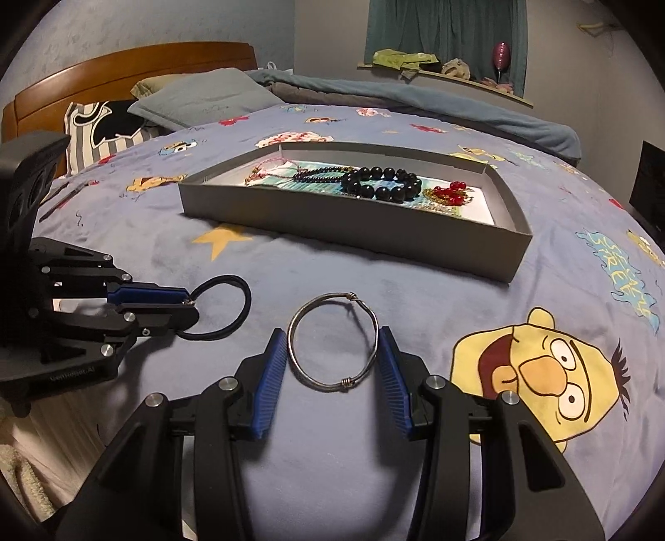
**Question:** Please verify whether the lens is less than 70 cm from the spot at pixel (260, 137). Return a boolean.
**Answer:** true

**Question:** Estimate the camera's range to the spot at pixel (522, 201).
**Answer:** 25.3 cm

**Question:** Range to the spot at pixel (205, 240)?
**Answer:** 19.0 cm

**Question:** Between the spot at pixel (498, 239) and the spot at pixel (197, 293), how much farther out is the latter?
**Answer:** 3.3 cm

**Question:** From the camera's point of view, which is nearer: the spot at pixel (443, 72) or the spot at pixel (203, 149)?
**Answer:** the spot at pixel (203, 149)

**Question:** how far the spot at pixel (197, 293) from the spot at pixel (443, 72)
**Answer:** 256.3 cm

